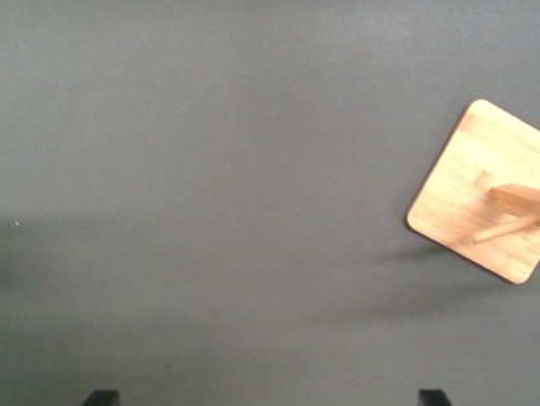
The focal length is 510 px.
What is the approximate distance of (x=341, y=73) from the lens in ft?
1.85

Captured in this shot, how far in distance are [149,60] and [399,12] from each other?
280 mm

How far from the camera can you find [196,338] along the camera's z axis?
0.61 metres

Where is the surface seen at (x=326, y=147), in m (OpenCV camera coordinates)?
(0.064, -0.062, 0.575)

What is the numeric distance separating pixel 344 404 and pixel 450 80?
0.40 meters

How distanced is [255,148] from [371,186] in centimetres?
13.9

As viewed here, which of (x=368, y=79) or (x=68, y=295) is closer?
(x=368, y=79)

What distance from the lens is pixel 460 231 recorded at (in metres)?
0.57

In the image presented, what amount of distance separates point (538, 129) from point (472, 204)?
112 millimetres

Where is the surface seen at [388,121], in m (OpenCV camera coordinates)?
(0.134, -0.091, 0.568)

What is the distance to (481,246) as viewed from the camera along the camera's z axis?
1.874 feet

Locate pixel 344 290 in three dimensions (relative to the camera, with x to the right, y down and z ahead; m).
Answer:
(0.089, 0.103, 0.593)

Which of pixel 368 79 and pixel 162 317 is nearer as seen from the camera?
pixel 368 79

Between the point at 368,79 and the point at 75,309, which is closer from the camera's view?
the point at 368,79

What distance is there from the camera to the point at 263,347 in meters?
0.61

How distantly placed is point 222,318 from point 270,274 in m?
0.08

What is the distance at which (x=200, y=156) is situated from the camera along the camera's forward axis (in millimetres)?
584

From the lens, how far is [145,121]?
583 mm

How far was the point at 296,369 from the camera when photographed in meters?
0.61

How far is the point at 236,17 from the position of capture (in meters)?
0.56

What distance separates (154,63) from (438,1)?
1.044ft
